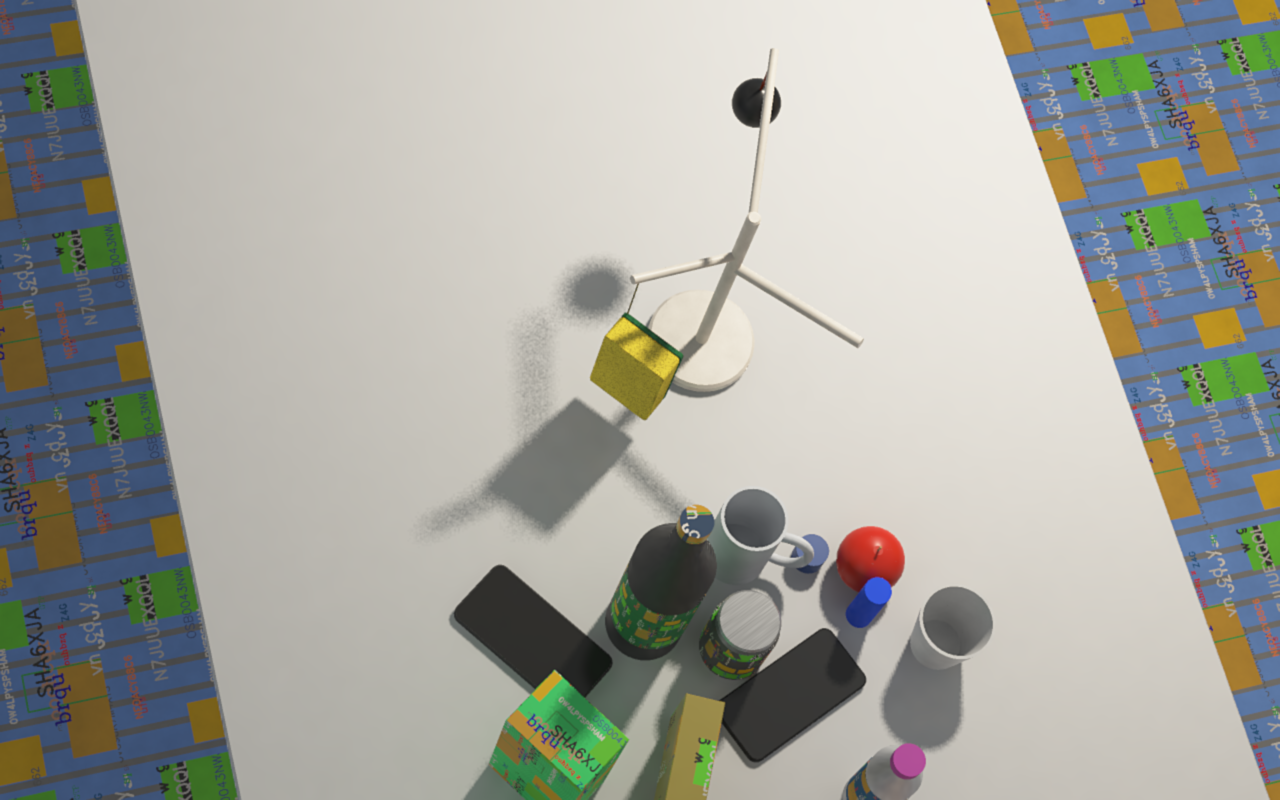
<question>When you look at this photo, can you tell me which of the two, the spot at pixel [295, 20] or the box at [556, 745], is positioned farther away from the camera that took it? Reply in plain English.</question>
<answer>Measured from the camera, the farther of the spot at pixel [295, 20] and the box at [556, 745] is the spot at pixel [295, 20].</answer>
<question>From the camera's point of view, is the ball at [753, 103] more than 3.7 m away?</question>
<answer>no</answer>
<question>From this vantage point, how far off is the sponge at [635, 366]? [meters] A rough figure will do. Reply in plain English.</question>
<answer>By my estimate, the sponge at [635, 366] is 2.2 m from the camera.</answer>
<question>The phone at [791, 694] is less than 5.3 m from camera, true?</question>
<answer>yes</answer>
<question>Find the distance between the sponge at [635, 366] and the box at [556, 745]. [meters] A rough figure will do. Reply in plain English.</question>
<answer>The sponge at [635, 366] and the box at [556, 745] are 0.4 m apart.</answer>
<question>Find the distance between the phone at [791, 694] and the ball at [753, 103]. [meters] A rough figure will do. Reply in plain English.</question>
<answer>The 3D distance between the phone at [791, 694] and the ball at [753, 103] comes to 0.6 m.</answer>
